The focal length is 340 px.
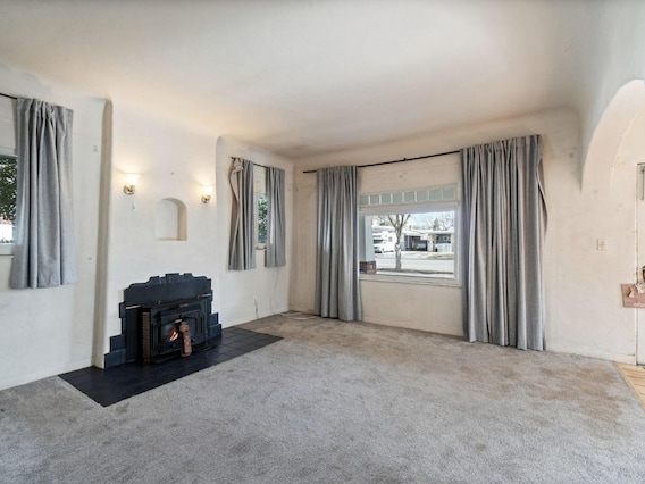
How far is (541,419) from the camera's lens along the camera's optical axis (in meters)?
2.40

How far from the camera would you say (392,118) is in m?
4.02

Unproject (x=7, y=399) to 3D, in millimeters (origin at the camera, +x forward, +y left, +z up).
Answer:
(2522, 2459, -1227)

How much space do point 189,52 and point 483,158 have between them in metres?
3.47

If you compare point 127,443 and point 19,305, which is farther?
point 19,305

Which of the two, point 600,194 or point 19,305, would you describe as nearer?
point 19,305

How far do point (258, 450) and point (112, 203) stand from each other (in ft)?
8.87

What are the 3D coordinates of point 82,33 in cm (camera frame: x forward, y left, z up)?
(229, 168, 146)

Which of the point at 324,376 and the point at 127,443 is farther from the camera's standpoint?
the point at 324,376

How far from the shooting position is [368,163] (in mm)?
5260

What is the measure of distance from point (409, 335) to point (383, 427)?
2359mm

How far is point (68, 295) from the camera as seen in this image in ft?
10.2

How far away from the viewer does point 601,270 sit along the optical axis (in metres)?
3.72

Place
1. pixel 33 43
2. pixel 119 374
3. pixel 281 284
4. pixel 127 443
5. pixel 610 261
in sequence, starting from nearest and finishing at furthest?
pixel 127 443
pixel 33 43
pixel 119 374
pixel 610 261
pixel 281 284

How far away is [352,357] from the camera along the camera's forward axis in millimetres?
3612

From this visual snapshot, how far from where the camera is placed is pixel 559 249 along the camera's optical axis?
154 inches

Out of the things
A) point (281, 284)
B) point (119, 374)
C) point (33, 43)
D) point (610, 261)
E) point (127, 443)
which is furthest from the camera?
point (281, 284)

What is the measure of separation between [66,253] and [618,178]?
5.50 metres

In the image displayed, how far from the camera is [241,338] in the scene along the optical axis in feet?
14.0

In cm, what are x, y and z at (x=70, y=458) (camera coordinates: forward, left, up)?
(186, 143, -123)

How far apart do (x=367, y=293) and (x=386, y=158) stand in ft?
6.83

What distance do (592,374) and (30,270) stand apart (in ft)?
16.8

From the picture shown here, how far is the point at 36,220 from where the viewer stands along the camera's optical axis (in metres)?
2.78
